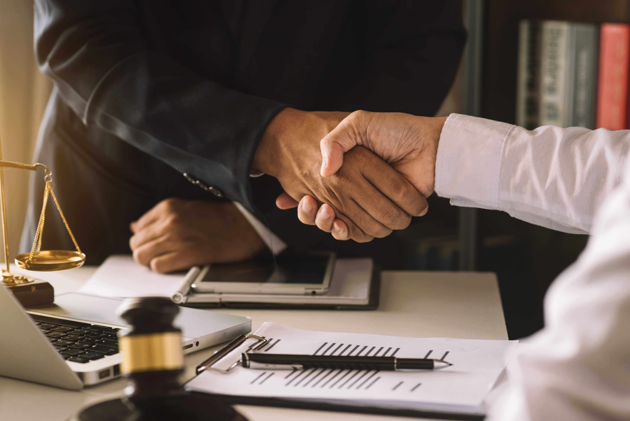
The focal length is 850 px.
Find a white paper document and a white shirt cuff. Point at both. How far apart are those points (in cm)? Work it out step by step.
White paper document: pixel (364, 383), depth ≈ 65.6 cm
White shirt cuff: pixel (470, 160), depth ≈ 87.5 cm
Gap across the image ≈ 22.1 cm
Depth gap = 87.5 - 65.6 = 21.9 cm
Total distance = sqrt(gap across the image^2 + depth gap^2) = sqrt(22.1^2 + 21.9^2) = 31.1 cm
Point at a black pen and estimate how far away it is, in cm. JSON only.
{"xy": [337, 362], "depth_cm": 67.6}
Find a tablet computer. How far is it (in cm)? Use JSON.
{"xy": [271, 275], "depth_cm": 93.9}
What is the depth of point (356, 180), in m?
0.936
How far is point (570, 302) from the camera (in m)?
0.492
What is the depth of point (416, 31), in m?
1.125
